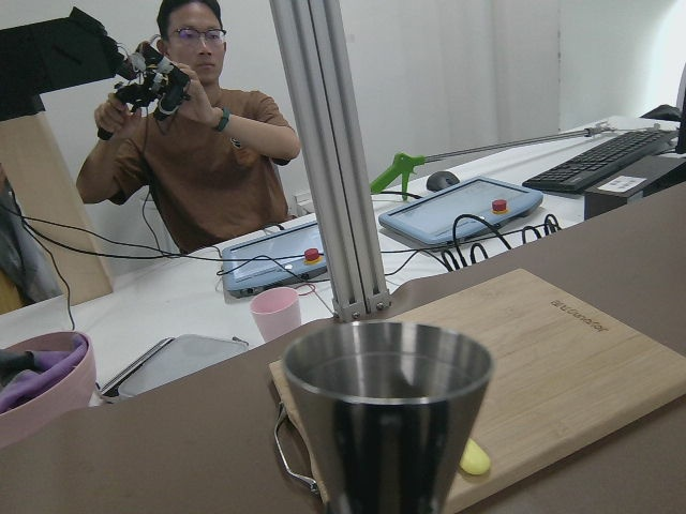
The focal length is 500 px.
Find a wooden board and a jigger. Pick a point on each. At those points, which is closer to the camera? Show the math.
Wooden board: at (577, 374), depth: about 43.7 cm
Jigger: at (368, 380), depth: about 16.9 cm
Depths: 16.9 < 43.7
Answer: jigger
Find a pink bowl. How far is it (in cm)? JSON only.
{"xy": [72, 393], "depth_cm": 64.8}
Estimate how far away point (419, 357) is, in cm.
17.0
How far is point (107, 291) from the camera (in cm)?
109.7
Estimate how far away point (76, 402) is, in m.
0.660
